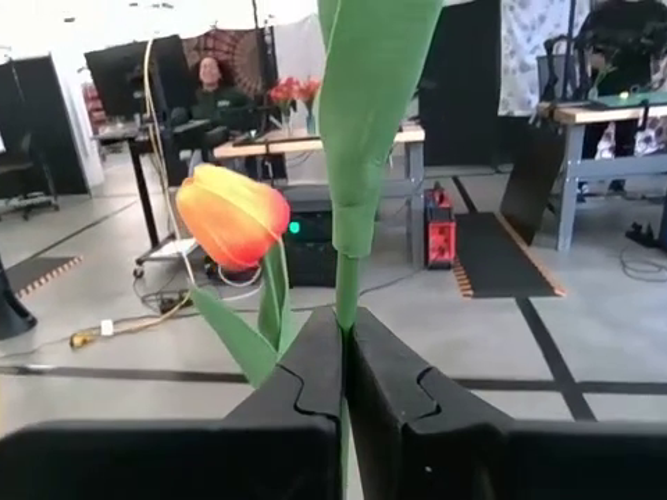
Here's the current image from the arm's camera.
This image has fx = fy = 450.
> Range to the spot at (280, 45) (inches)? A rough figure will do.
approximately 130 inches
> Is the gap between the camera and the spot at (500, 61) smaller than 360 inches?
yep
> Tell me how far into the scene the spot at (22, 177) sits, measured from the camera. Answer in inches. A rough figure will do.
approximately 202 inches
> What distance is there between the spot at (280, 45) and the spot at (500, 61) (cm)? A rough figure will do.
approximately 264 centimetres
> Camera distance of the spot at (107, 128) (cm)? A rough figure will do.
approximately 279 centimetres
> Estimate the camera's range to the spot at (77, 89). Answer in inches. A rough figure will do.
approximately 211 inches
